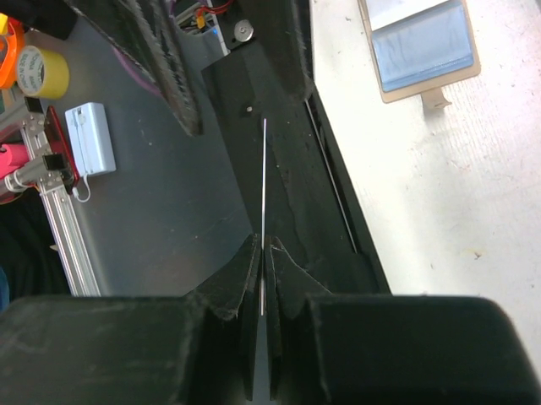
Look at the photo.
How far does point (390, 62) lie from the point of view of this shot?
39.0 centimetres

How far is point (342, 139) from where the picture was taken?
42.6 centimetres

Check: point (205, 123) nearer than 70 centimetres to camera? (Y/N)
Y

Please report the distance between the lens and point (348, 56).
41.1 centimetres

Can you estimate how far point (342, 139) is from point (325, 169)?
4.4 centimetres

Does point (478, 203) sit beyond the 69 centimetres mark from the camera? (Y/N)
N

